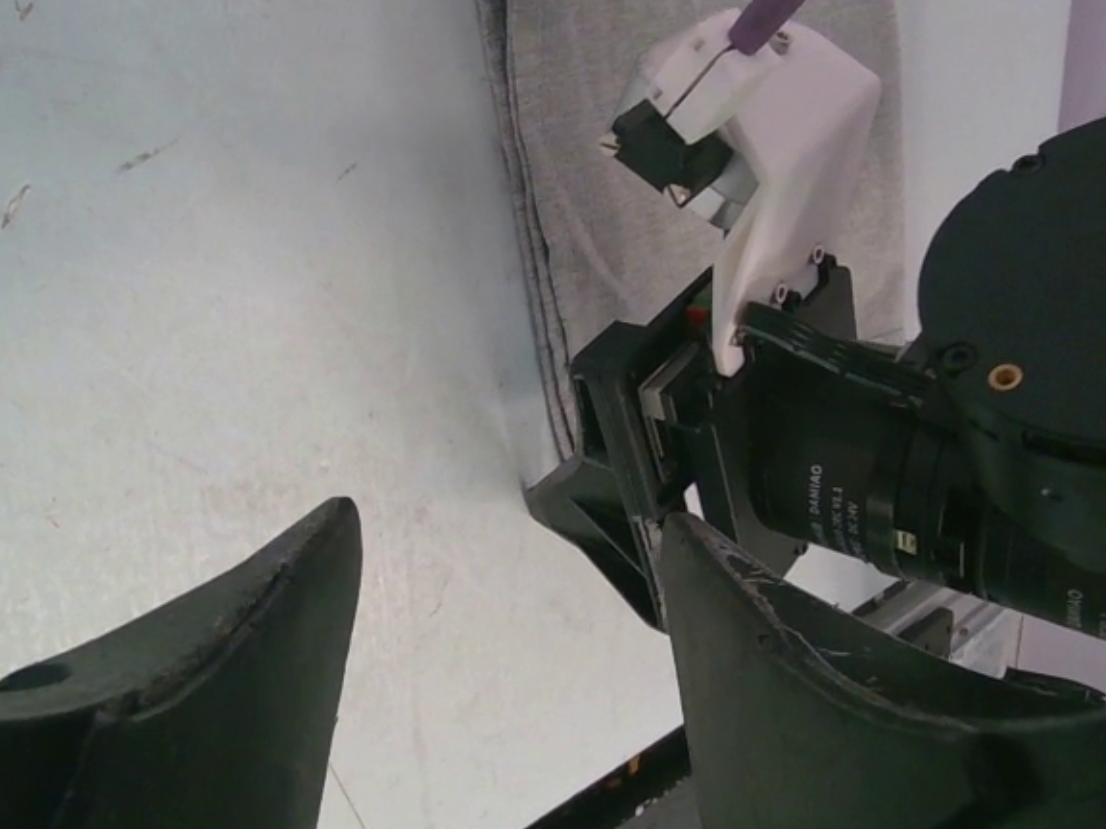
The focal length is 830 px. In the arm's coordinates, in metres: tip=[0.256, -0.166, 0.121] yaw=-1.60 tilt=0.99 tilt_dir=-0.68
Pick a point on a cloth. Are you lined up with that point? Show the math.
Cloth: at (617, 252)
Going straight down, the gripper lands at: (236, 446)
Gap right in the picture ~ 0.159 m
Gap up in the picture ~ 0.060 m
Picture right, in the arm's axes = (cos(yaw), sin(yaw)) = (cos(-1.60), sin(-1.60)) = (-0.029, -1.000)
Picture up, in the arm's axes = (-sin(yaw), cos(yaw)) = (1.000, -0.029)
Move = gap right * picture right + gap up * picture up = 0.159 * (-0.029, -1.000) + 0.060 * (1.000, -0.029) = (0.055, -0.161) m
Target = tip + move = (0.256, -0.166) + (0.055, -0.161) = (0.311, -0.327) m
Length of the move = sqrt(0.055**2 + (-0.161)**2) = 0.170 m
Lined up (within 0.02 m)? 0.170 >= 0.02, so no
